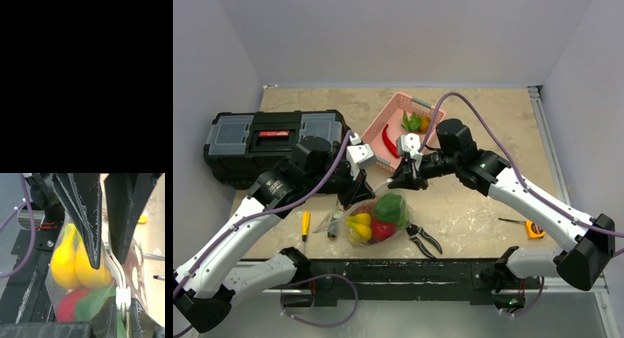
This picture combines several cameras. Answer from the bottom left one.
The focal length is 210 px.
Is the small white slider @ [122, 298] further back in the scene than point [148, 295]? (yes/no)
no
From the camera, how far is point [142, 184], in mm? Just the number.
121
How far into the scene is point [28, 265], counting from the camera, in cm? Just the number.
47.5
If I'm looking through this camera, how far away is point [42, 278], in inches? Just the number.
18.0
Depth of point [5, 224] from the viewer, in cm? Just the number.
53.9
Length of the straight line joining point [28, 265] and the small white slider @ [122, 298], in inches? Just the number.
14.4
